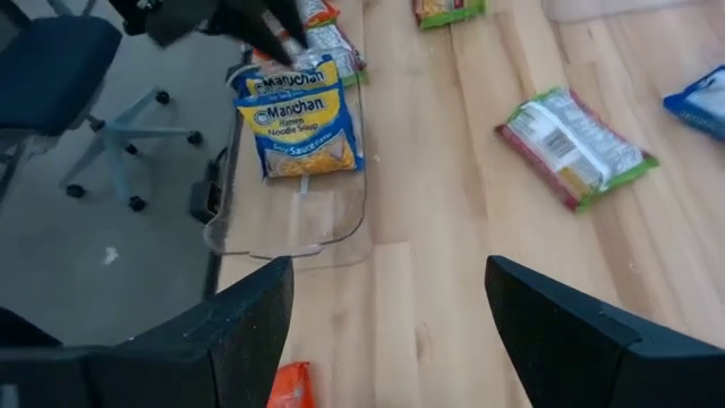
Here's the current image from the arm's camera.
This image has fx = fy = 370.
Input: For alignment with the blue-and-yellow Maruchan noodle packet at pixel x=297, y=135, is a left correction of the hand required? Yes or no?
Output: yes
Input: In gripper-forward terms, how far away is the blue-and-yellow Maruchan noodle packet at pixel x=297, y=135 from the tips? Give it in inches.
Output: Roughly 14.1 inches ahead of the tips.
